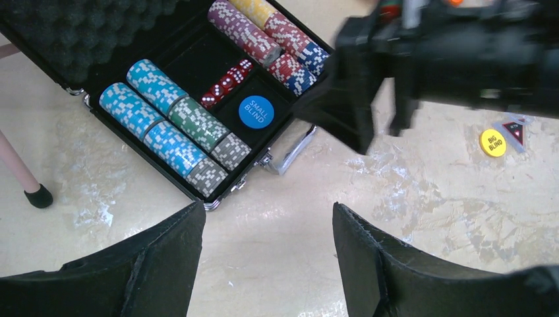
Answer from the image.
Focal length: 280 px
<question>What's the along-axis gap between the gripper tips and the blue disc located at (255, 108)? Tell me briefly.</question>
<answer>About 24.1 centimetres.</answer>
<question>gripper has to go right for the blue disc located at (255, 108)? Yes or no?</question>
<answer>no</answer>
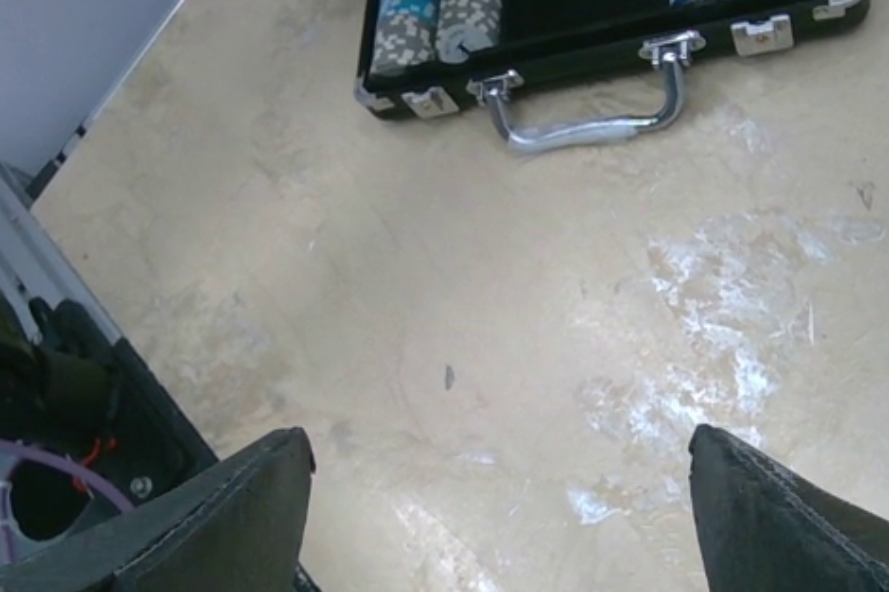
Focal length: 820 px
<question>What's the along-axis gap between the gripper tips and the case handle? Tell me briefly.</question>
<answer>About 32.4 centimetres.</answer>
<question>gripper has to go right for the case handle? Yes or no?</question>
<answer>yes</answer>
